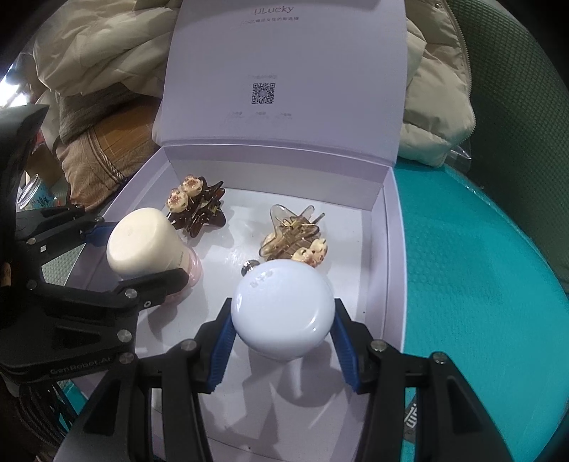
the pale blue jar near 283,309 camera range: 0.090 metres.
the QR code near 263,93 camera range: 0.142 metres.
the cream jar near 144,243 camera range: 0.111 metres.
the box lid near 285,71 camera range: 0.129 metres.
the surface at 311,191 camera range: 0.191 metres.
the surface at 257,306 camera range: 0.092 metres.
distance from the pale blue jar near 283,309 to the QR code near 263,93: 0.157 metres.
